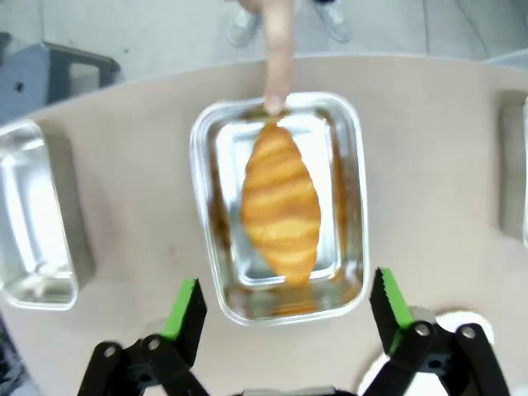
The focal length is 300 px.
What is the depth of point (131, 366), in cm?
8.6
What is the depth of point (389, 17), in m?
1.029
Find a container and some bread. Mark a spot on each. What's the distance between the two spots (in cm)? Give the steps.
Container: at (322, 121), depth ≈ 26.2 cm
Bread: at (281, 210), depth ≈ 23.6 cm
Gap across the image ≈ 8.9 cm
Depth gap = 26.2 - 23.6 = 2.6 cm
Straight-line distance = √(gap across the image² + depth gap²) = √(8.9² + 2.6²) = 9.3 cm
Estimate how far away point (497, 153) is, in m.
0.279
